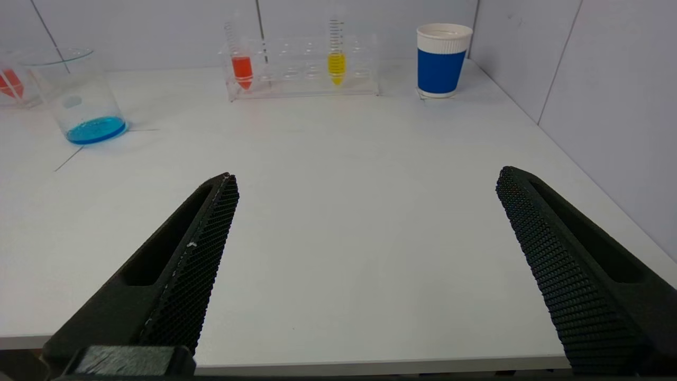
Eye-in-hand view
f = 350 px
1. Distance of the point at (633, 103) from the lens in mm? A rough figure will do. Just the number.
298
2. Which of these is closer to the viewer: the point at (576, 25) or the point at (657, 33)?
point at (657, 33)
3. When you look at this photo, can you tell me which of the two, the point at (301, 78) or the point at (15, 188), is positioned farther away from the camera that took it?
point at (301, 78)
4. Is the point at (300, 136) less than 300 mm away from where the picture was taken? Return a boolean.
False
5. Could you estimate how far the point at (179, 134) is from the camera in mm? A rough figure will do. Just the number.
458
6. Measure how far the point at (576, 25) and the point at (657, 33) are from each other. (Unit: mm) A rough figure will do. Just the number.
105
